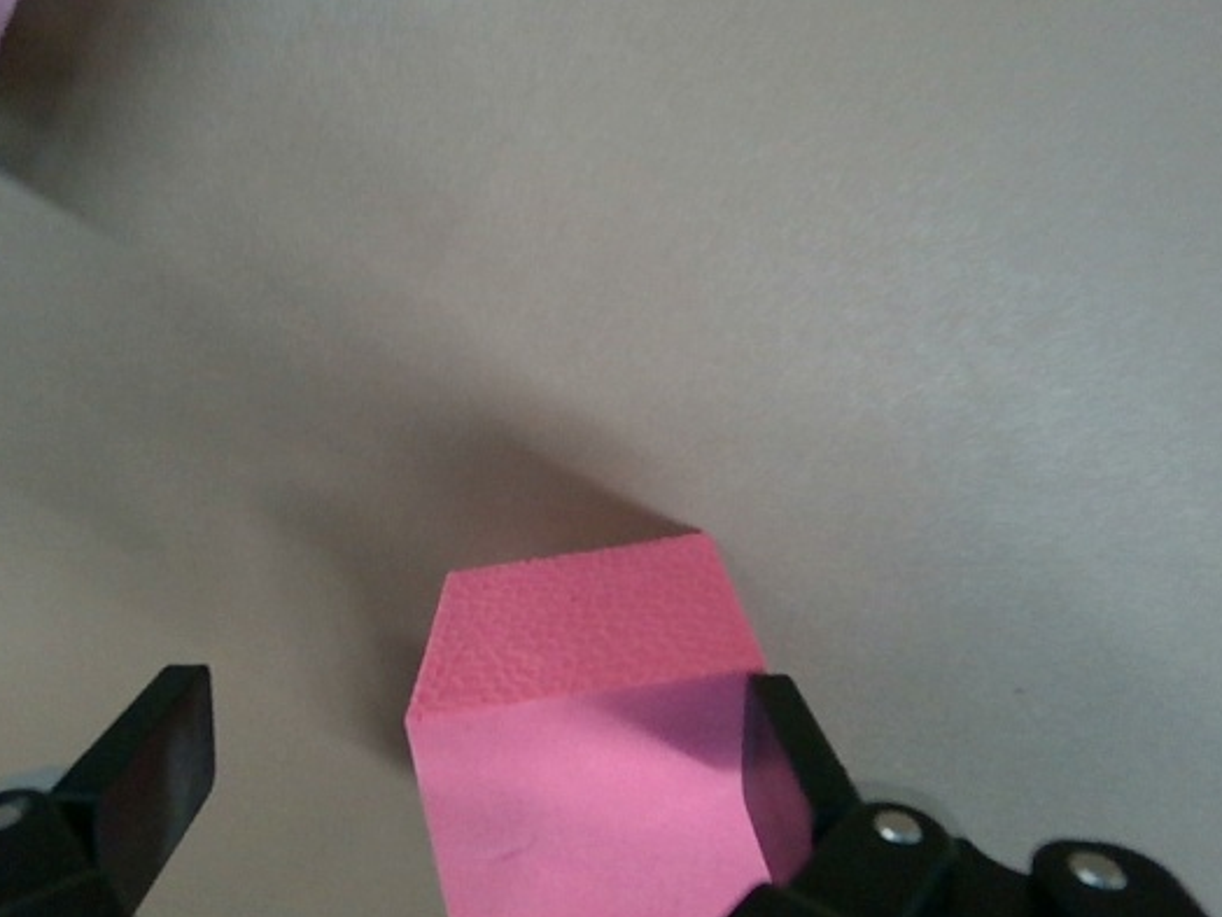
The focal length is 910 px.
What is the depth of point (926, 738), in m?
0.210
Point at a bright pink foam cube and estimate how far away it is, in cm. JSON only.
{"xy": [572, 726], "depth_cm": 14.4}
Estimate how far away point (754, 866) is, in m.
0.150
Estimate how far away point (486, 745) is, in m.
0.144
